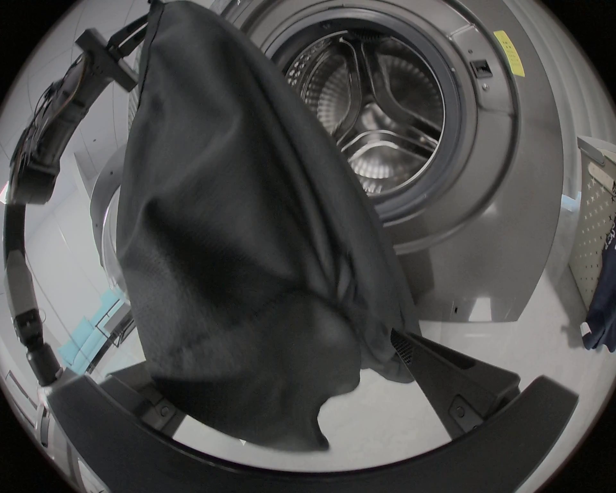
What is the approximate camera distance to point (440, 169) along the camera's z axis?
16.0 cm

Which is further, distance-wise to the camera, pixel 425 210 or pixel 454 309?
pixel 454 309

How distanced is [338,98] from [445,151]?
0.403 m

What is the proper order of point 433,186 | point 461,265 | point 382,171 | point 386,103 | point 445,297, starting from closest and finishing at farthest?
1. point 433,186
2. point 461,265
3. point 445,297
4. point 386,103
5. point 382,171

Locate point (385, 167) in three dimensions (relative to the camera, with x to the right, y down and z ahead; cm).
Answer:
(22.7, -23.3, 44.0)

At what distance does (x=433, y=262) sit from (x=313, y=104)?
0.550 m

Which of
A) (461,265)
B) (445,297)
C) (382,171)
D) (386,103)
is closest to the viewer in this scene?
(461,265)

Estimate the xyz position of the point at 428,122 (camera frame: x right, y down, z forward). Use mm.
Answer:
(304, -315, 307)

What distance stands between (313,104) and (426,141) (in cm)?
35.5

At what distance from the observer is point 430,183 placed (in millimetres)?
177

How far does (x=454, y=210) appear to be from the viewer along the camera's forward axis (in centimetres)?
17.9

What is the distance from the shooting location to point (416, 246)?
24.1 cm

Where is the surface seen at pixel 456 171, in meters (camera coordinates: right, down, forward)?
(0.179, -0.091, 0.151)

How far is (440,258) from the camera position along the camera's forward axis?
0.228 meters

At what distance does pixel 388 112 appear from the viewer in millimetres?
336

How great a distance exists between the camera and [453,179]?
15.8cm

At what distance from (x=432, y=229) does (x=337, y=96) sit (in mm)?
453

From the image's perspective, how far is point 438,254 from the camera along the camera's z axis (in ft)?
0.740

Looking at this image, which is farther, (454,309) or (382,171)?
(382,171)

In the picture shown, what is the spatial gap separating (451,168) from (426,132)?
0.968 feet

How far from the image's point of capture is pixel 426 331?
320 millimetres

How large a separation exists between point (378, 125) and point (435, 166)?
31.7cm
